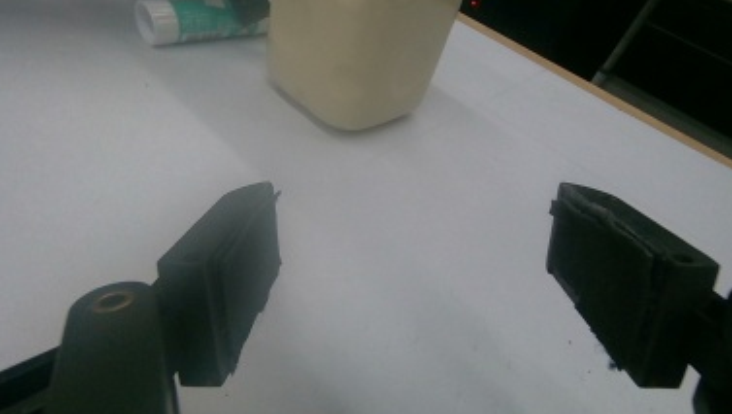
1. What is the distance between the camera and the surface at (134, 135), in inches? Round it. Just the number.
8
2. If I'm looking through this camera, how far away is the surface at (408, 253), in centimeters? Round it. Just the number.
19
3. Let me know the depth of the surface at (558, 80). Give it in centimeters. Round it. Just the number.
40
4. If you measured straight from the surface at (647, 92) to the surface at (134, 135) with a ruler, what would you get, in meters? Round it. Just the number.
1.68
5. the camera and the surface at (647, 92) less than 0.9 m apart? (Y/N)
N.
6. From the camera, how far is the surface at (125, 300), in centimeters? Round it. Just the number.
6
